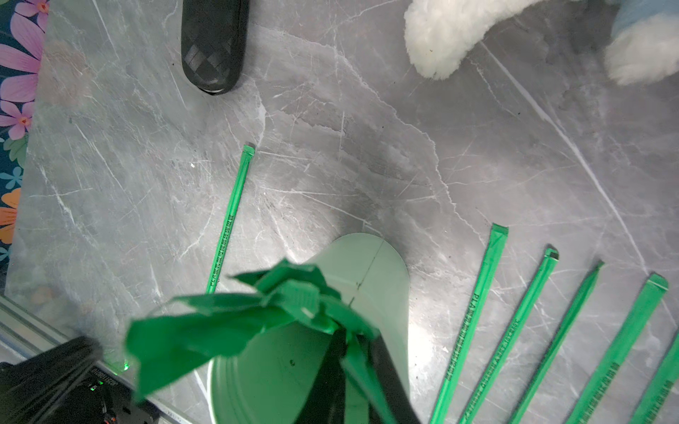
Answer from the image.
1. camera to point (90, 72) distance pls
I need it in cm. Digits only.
33
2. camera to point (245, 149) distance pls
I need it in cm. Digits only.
28
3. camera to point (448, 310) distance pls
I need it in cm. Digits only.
24
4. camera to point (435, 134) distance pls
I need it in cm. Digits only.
24
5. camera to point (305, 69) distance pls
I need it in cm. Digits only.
26
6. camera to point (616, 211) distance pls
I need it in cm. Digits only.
21
